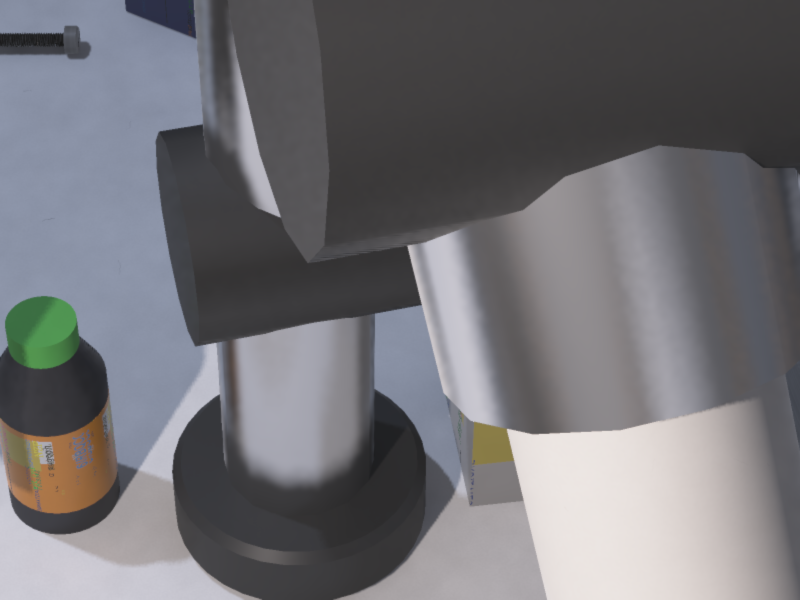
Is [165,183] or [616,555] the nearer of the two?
[616,555]

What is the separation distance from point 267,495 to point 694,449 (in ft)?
2.077

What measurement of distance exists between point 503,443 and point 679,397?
662mm

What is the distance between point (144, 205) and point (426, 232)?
33.16 inches

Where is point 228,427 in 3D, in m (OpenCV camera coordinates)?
(-0.073, 0.054, 0.985)

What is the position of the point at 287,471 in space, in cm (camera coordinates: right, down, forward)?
(-4.7, 7.2, 98.0)

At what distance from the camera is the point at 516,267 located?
358 mm

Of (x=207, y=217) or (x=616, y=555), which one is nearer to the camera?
(x=616, y=555)

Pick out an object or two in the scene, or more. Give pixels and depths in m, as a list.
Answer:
- bottle (55, 421): 0.983 m

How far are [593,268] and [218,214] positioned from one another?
1.734 ft

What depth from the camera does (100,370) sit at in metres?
0.996

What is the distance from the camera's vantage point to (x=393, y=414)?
3.420ft

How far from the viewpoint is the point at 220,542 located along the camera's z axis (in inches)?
39.15

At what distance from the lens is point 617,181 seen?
349 mm

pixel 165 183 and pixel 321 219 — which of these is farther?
pixel 165 183

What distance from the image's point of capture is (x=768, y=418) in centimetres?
38.1

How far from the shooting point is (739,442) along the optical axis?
377 mm

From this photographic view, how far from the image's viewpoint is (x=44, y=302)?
38.68 inches
